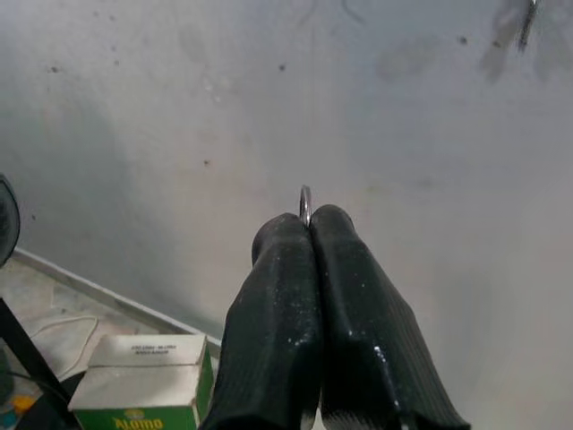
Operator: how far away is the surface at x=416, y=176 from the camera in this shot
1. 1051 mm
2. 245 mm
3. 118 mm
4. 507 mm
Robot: 4
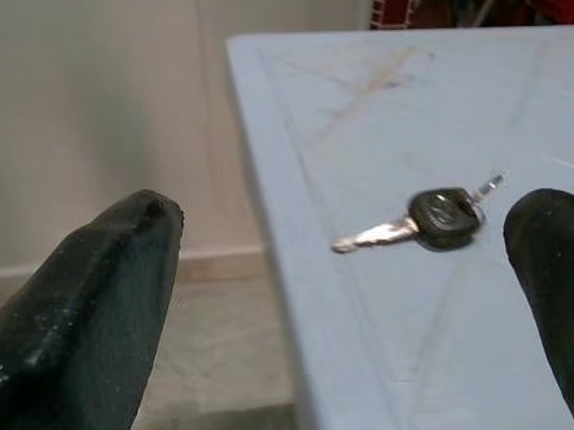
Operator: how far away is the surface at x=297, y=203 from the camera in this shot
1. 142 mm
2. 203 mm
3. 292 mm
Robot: 3
